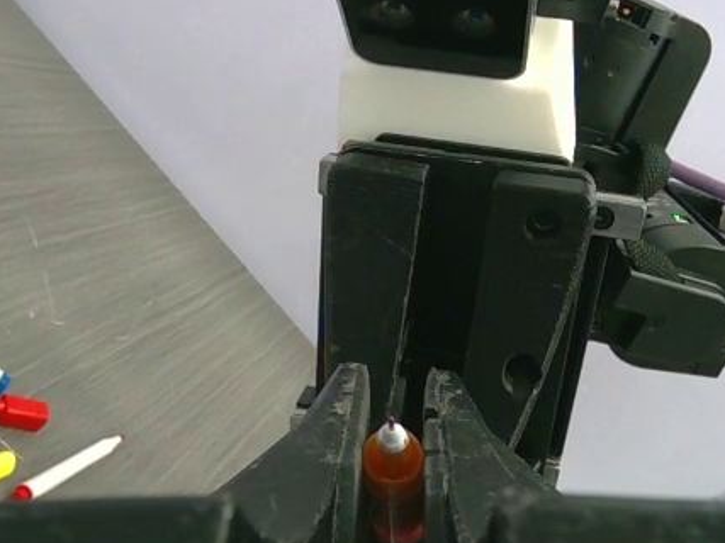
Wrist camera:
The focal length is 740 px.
1. In order to align with the white-barrelled pen @ (x=56, y=479), should the arm translate left or right?
1: right
2: left
2: left
2. Along the approach direction, how far must the gripper still advance to reach the white-barrelled pen @ (x=56, y=479)?
1: 3 inches
2: 2 inches
1: 3 inches
